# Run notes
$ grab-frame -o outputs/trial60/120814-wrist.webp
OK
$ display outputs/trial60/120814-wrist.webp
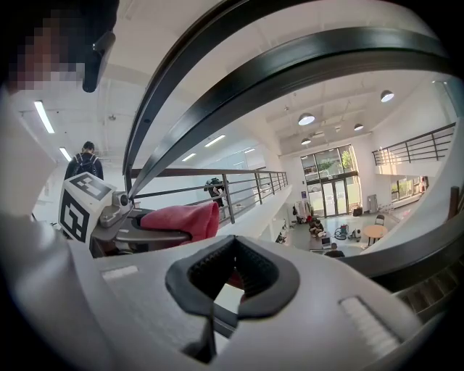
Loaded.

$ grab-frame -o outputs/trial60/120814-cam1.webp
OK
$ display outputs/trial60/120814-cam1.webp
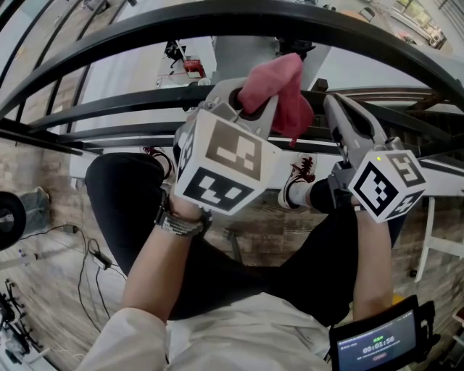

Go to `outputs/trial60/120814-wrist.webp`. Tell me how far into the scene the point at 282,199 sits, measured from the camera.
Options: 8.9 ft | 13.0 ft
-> 13.0 ft
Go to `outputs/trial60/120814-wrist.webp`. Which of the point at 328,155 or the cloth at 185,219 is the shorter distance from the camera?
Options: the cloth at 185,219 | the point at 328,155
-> the cloth at 185,219
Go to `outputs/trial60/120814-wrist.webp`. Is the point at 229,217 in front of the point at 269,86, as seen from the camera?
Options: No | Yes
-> No
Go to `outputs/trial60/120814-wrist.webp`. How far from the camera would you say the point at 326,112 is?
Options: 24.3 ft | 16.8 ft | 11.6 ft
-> 11.6 ft
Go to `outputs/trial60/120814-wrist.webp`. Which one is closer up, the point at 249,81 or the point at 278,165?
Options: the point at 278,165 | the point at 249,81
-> the point at 249,81
